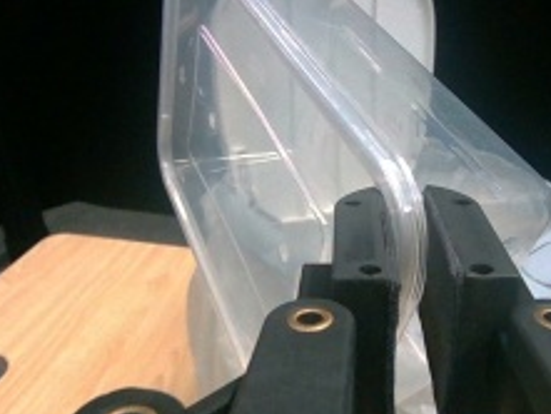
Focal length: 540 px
Question: please estimate depth for pixel (158, 205)
Answer: About 67.9in

Question: please estimate depth for pixel (312, 360)
Answer: About 2.5in

Question: Report the depth value at pixel (130, 288).
Answer: About 25.6in

Question: What is the distance between the camera and pixel (23, 303)?
Answer: About 24.8in

Question: Give me the range from the camera to pixel (155, 308).
Answer: About 24.4in

Question: What's the z-distance of pixel (138, 312) from the camera?
Answer: About 24.0in

Question: Is pixel (120, 335) in excess of 10in from the lens? True or false?
Answer: True

Question: Distance from pixel (158, 205) to pixel (23, 303)?
Answer: About 43.4in

